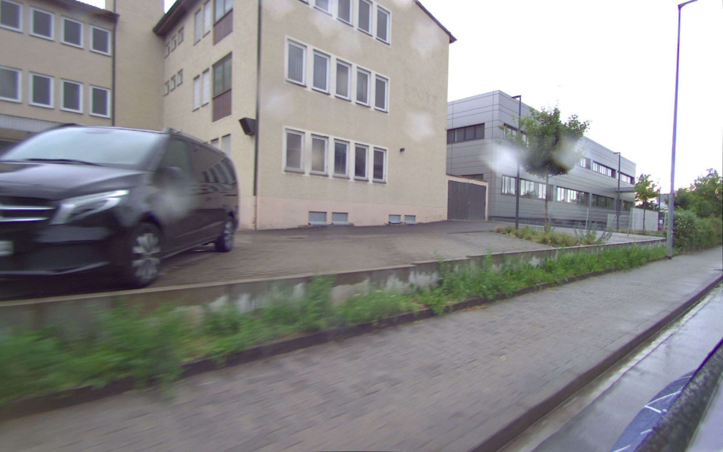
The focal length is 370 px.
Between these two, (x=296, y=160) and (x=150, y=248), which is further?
(x=296, y=160)

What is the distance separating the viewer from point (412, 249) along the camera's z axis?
332 inches

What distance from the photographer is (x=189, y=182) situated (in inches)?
204

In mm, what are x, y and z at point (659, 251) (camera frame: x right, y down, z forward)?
(11433, 1099, 14136)

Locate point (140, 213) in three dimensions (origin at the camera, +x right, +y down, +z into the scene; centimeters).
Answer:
(-216, -8, 375)

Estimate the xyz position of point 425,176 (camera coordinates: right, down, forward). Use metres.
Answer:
(3.85, -2.42, 20.89)

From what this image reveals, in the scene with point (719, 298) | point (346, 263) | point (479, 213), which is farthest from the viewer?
point (479, 213)

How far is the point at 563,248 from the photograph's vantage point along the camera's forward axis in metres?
9.47

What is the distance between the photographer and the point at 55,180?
3.22 meters

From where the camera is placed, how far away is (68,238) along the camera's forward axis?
3.26m

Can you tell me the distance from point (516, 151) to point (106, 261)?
47.7 feet

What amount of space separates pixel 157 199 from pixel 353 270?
2.47 metres

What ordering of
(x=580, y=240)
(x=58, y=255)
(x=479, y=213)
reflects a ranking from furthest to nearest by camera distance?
(x=479, y=213) > (x=580, y=240) > (x=58, y=255)

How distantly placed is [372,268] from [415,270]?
0.85 m

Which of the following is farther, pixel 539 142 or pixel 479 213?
pixel 479 213

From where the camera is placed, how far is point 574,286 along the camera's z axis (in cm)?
771

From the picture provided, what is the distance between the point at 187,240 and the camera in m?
5.27

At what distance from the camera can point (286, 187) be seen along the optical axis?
48.6ft

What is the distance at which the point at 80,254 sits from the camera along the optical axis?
10.8 feet

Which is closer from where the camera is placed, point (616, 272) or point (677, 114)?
point (616, 272)

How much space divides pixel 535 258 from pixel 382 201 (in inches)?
417

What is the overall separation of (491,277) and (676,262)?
11330mm

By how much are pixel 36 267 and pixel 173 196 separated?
155cm
